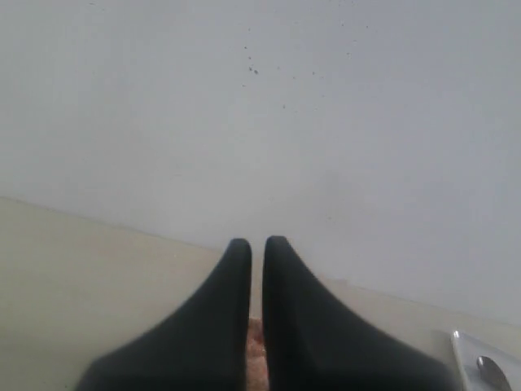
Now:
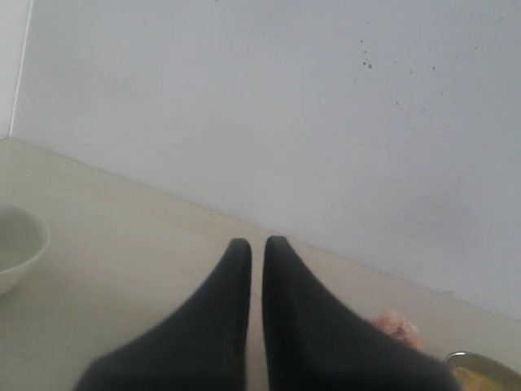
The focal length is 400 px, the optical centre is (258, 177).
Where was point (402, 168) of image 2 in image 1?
[294, 171]
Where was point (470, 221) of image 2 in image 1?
[356, 215]
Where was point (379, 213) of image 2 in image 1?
[277, 215]
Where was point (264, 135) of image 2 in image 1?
[159, 146]
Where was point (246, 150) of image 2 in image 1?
[140, 162]
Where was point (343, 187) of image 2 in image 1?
[241, 193]
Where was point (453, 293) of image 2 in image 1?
[346, 283]
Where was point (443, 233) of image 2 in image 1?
[334, 228]
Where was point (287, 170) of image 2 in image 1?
[185, 180]
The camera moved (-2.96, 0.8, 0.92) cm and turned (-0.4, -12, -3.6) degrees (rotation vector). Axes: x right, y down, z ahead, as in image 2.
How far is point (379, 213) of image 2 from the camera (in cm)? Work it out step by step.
In image 1: (277, 215)
Lens distortion: small
Without the rotation = (277, 215) rotated by (0.4, 12, 3.6) degrees = (361, 217)
Disparity in x = 361 - 379 = -18 px
Pixels from centre = 361 - 258 = 103 px
Depth = (focal length · move right - pixels from centre · move ahead) / disparity = (400 · (-2.96) - 103 · 0.92) / (-18) = (-1184 - 94.76) / (-18) = -1278.76 / (-18) = 71.0 cm
